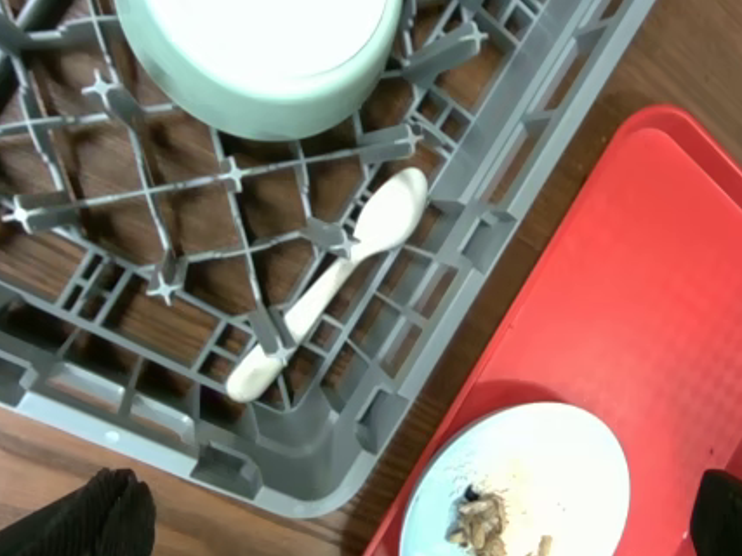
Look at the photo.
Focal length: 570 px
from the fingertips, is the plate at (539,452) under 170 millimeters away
No.
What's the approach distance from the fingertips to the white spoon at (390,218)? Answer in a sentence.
That'd be 217 millimeters.
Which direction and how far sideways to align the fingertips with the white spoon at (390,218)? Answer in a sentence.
That's 18 millimeters left.
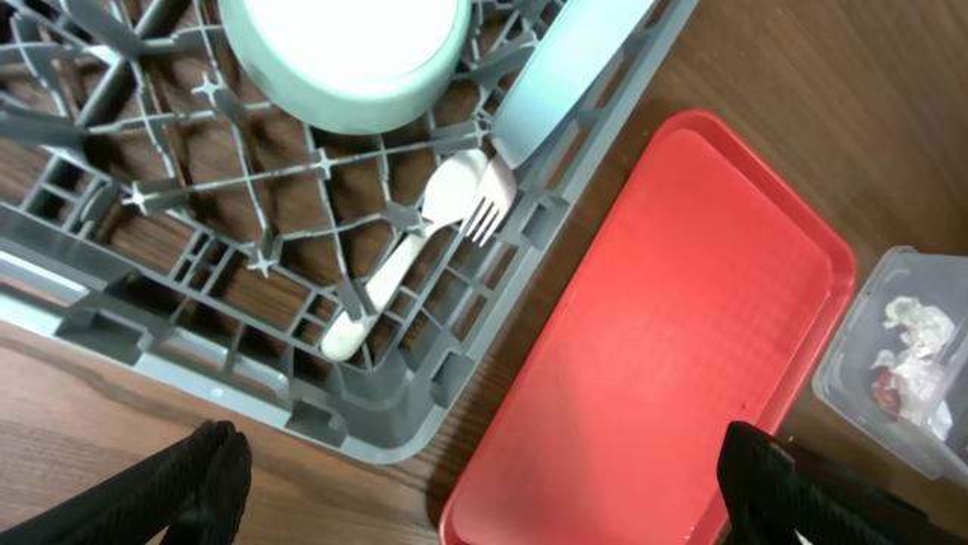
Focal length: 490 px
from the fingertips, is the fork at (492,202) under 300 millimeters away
Yes.
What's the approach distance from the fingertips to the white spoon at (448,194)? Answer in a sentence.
That'd be 217 millimeters.
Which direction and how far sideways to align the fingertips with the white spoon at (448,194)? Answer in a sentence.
That's 22 millimeters left.
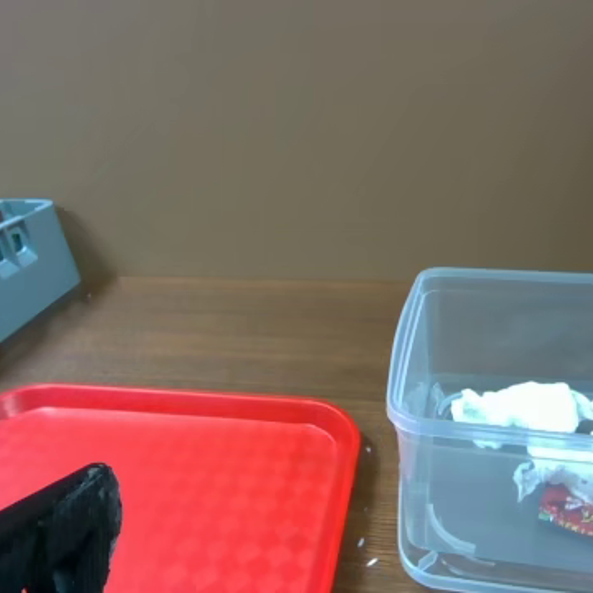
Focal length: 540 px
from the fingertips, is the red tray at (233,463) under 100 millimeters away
No.
